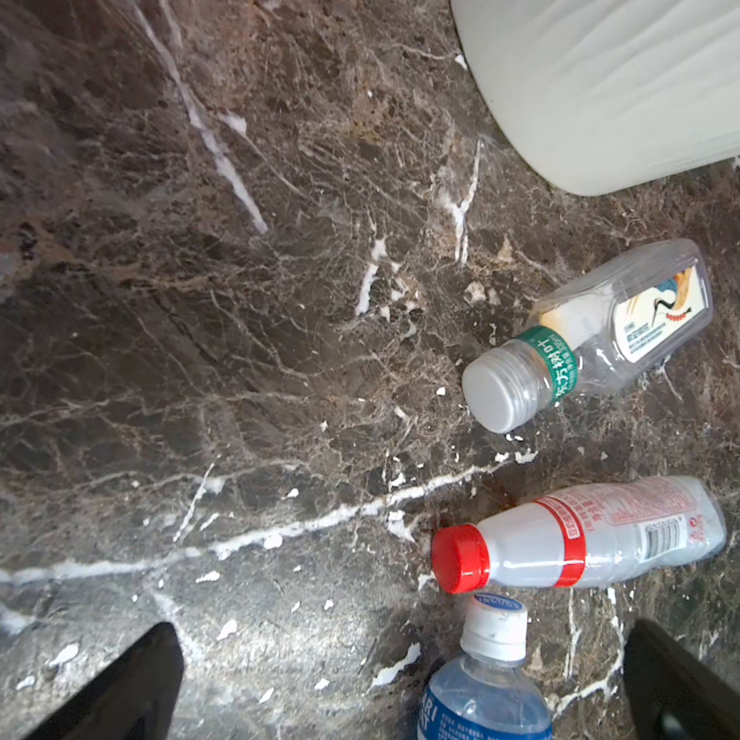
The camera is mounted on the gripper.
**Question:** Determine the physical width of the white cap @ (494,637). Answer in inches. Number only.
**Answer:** 1.1

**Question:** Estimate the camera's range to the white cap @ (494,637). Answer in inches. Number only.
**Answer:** 8.5

